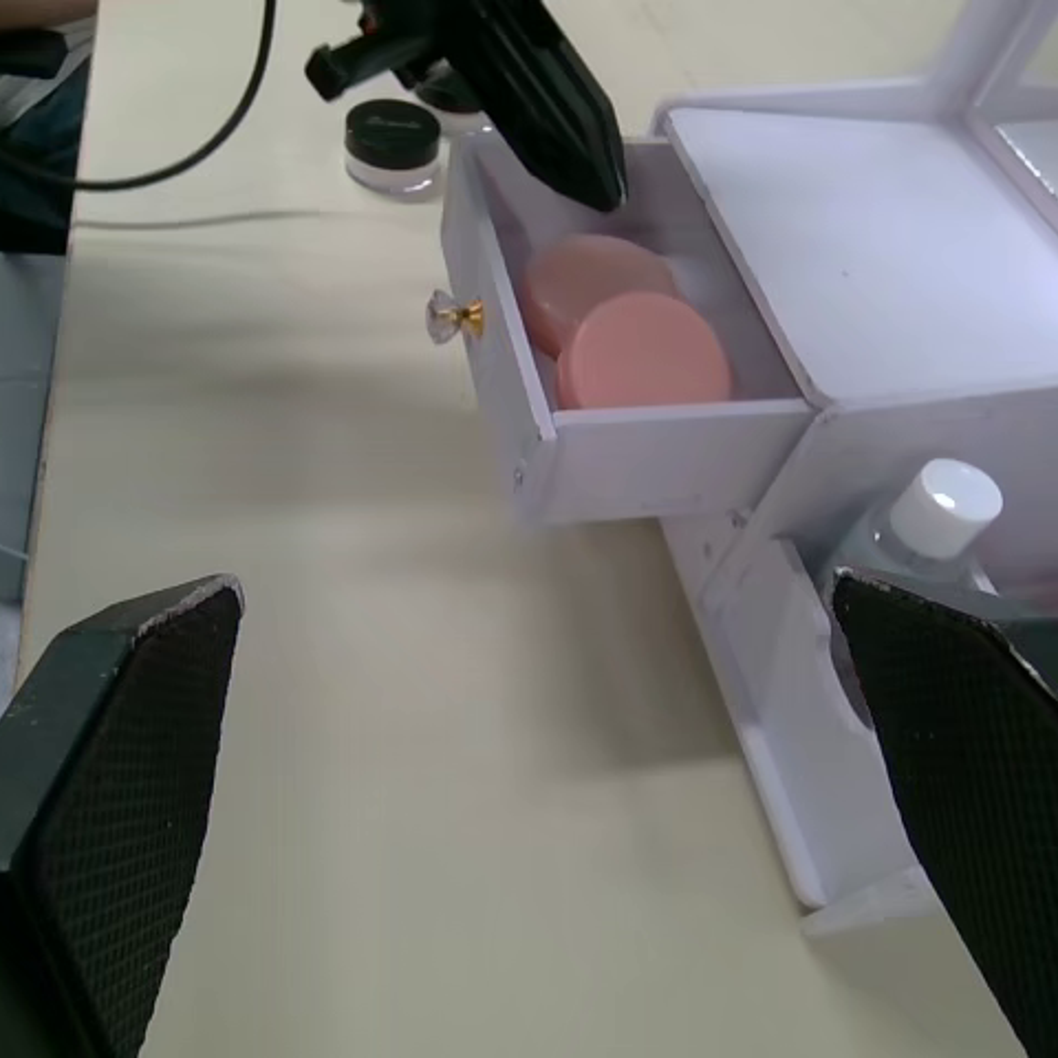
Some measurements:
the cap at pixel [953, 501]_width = 3 cm
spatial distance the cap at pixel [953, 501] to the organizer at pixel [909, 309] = 7 cm
